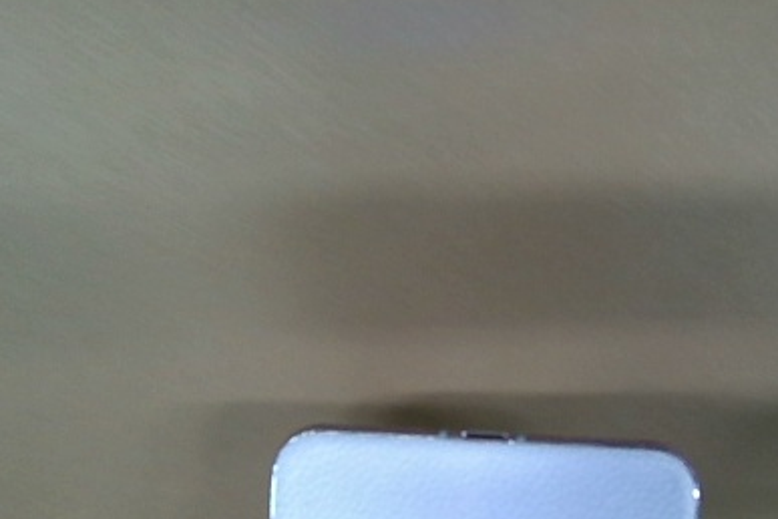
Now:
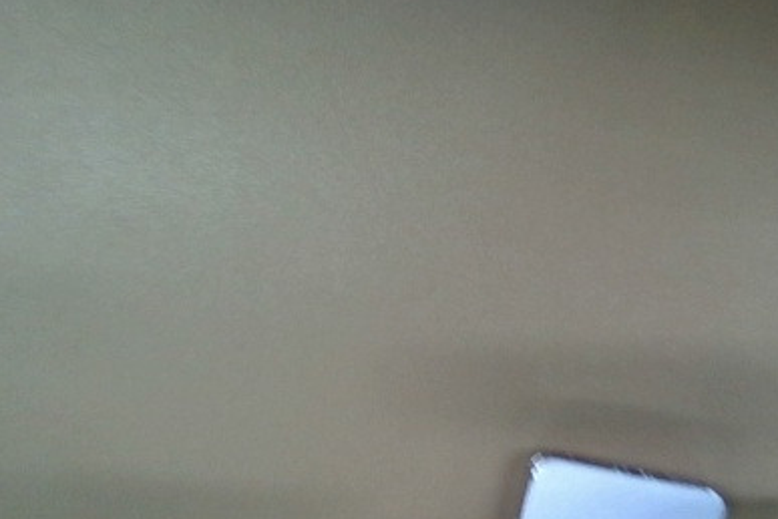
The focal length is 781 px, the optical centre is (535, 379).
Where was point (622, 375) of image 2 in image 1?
[728, 222]
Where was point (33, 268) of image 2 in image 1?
out of view
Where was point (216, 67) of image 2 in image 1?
out of view
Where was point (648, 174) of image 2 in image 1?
out of view
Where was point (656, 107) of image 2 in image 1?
out of view
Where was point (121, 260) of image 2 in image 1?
out of view
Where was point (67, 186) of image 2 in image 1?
out of view
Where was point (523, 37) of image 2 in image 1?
out of view
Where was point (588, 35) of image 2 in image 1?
out of view
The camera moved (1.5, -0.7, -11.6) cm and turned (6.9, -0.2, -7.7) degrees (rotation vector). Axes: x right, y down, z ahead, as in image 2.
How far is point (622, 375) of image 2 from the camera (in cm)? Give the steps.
In image 1: (728, 222)
Lens distortion: small
With the camera's turn undone = (728, 222) rotated by (-6.9, 0.2, 7.7) degrees = (741, 345)
Parallax in x = 741 - 622 = 119 px
Pixels from centre = 741 - 535 = 206 px
Depth = (focal length * move right - pixels from centre * move ahead) / parallax = (781 * 1.5 - 206 * (-11.6)) / 119 = (1171.5 - (-2389.6)) / 119 = 3561.1 / 119 = 29.9 cm
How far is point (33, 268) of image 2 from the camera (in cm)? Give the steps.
In image 1: out of view, so can't triangulate
Estimated depth ~ 27.0 cm
